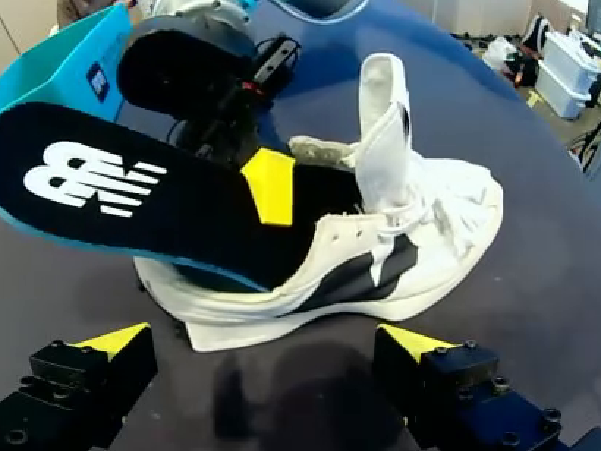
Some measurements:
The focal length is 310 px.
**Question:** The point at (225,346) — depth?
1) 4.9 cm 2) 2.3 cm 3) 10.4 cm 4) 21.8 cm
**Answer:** 4

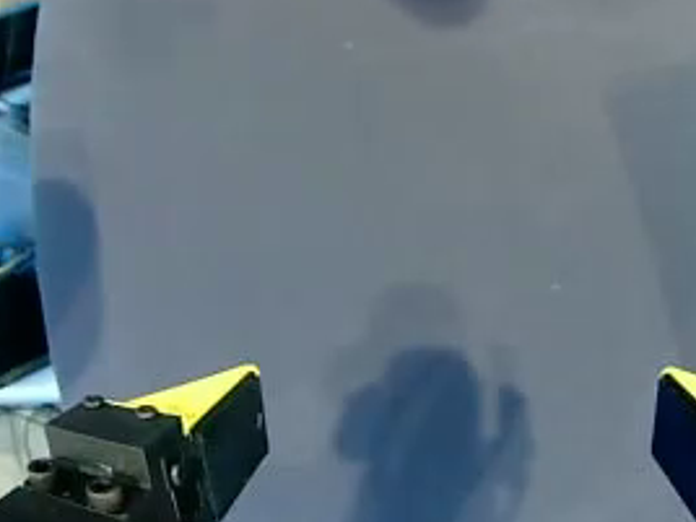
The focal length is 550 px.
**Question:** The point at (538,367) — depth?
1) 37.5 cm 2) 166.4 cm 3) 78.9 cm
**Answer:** 1

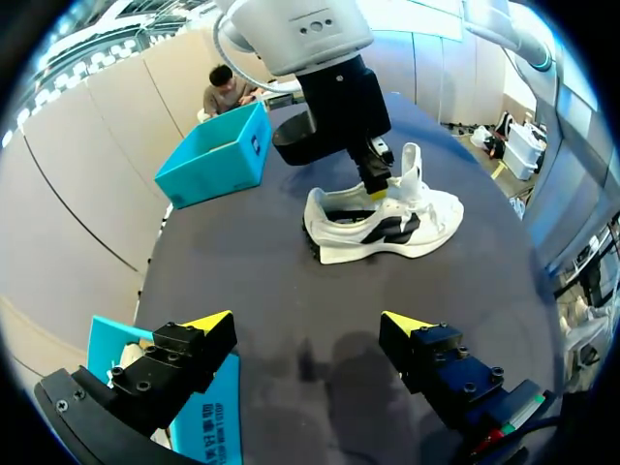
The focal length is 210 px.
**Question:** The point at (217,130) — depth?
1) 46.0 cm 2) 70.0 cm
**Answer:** 2

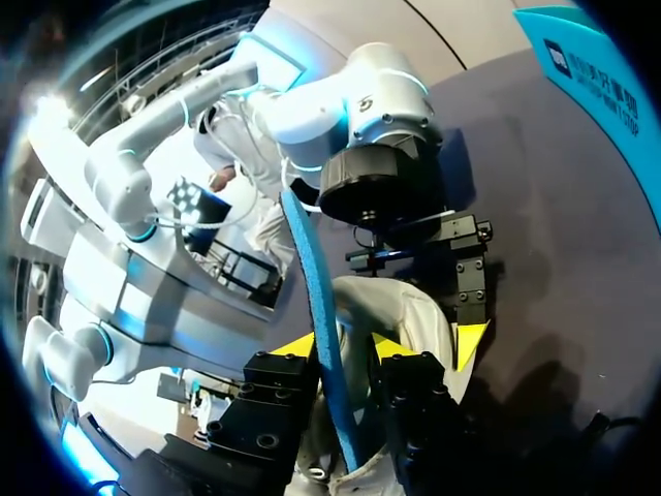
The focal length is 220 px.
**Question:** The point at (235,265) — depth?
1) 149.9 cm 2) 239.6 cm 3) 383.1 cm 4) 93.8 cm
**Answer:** 2

